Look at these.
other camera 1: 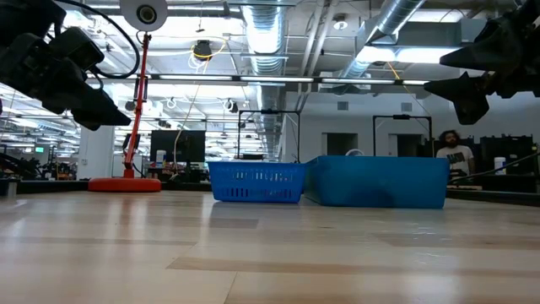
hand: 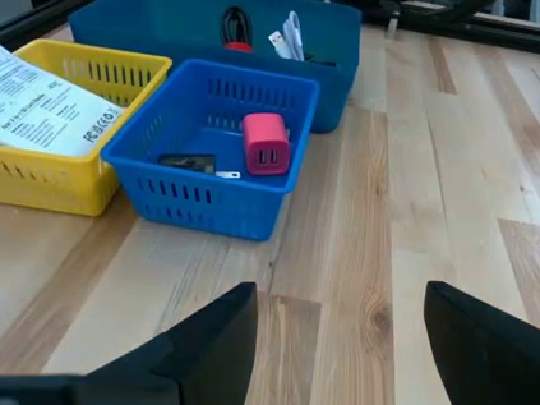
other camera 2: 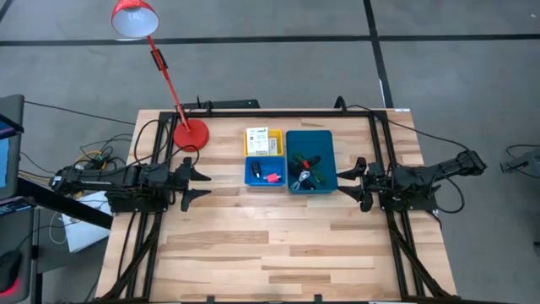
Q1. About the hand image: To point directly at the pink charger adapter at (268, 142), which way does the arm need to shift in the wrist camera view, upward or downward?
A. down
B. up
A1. B

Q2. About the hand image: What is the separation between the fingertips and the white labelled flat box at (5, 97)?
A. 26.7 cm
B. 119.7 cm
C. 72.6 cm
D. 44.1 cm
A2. A

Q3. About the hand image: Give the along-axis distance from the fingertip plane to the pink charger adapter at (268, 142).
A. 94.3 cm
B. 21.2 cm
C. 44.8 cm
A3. B

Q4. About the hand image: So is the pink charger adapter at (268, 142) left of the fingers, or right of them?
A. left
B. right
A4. A

